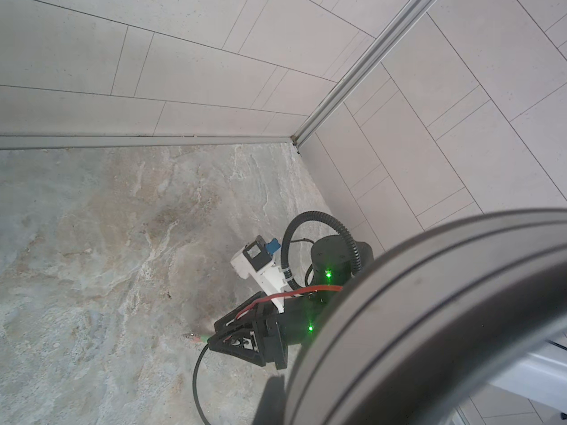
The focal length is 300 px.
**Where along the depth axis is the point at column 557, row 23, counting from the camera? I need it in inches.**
The camera is 22.0in from the point at column 557, row 23.

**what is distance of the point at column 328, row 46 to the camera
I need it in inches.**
Roughly 26.8in.

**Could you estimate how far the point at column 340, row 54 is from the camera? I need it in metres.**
Close to 0.728m.

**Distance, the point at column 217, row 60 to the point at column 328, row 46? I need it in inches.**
Straight line: 10.6in.

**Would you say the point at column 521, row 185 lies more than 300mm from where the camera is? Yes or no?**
yes

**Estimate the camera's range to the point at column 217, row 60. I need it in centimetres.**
Its depth is about 55.7cm.

